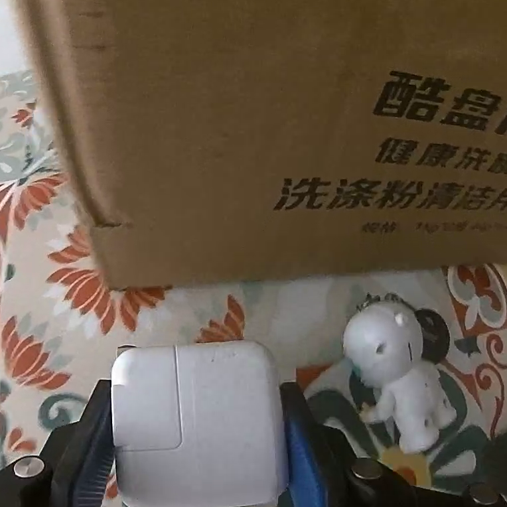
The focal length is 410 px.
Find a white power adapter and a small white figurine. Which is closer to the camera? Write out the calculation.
White power adapter: at (200, 438), depth ≈ 9.3 cm
Small white figurine: at (384, 336), depth ≈ 11.5 cm
Compare the depths: 9.3 < 11.5
Answer: white power adapter
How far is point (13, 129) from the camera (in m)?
0.188
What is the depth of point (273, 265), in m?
0.136
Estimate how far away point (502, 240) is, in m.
0.136
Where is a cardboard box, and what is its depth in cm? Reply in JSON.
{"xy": [302, 57], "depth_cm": 6.2}
